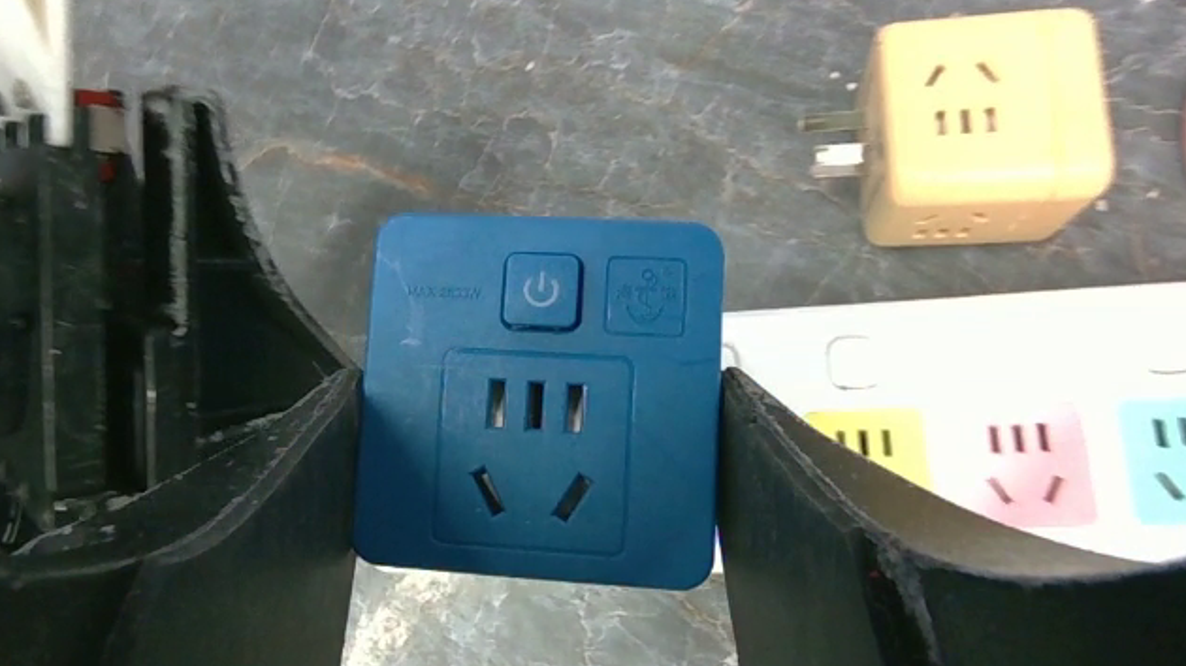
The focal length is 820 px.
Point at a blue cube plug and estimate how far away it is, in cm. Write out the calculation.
Pixel: (539, 431)
Endpoints: (531, 576), (552, 219)
Size in pixels = √((552 - 531)² + (576 - 219)²) = 358 px
Actual size ≈ 5.7 cm
Distance = focal length × actual size / size in pixels = 820 × 5.7 / 358 = 13.1 cm
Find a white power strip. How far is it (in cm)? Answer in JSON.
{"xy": [1115, 414], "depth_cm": 22.2}
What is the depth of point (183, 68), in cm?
36.3
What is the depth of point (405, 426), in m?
0.13
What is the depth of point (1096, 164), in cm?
21.5
